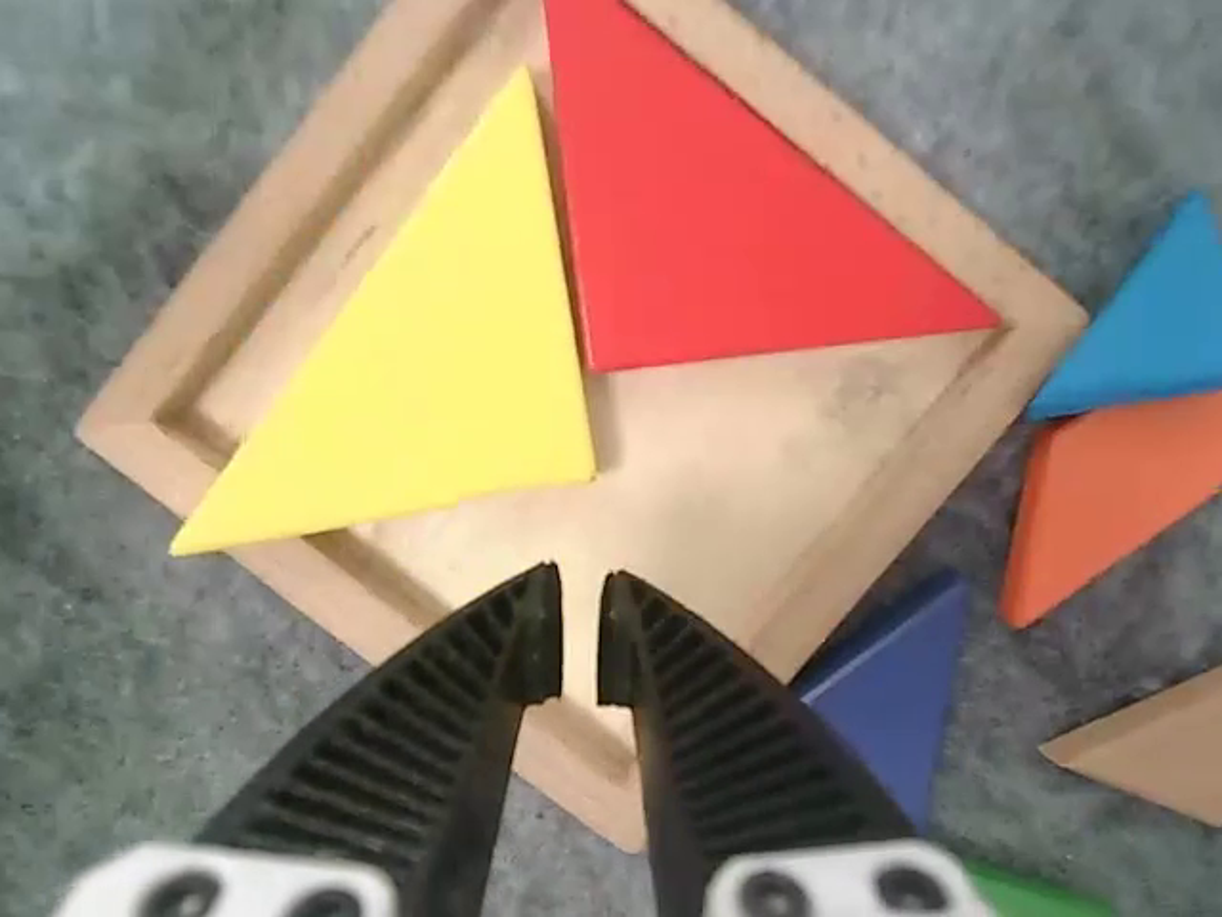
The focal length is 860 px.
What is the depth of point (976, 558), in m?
0.158
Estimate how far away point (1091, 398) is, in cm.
14.1
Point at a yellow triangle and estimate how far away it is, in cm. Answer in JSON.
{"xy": [421, 363], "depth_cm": 14.6}
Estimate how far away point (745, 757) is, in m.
0.088
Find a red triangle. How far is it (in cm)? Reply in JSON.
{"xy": [726, 213], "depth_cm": 14.2}
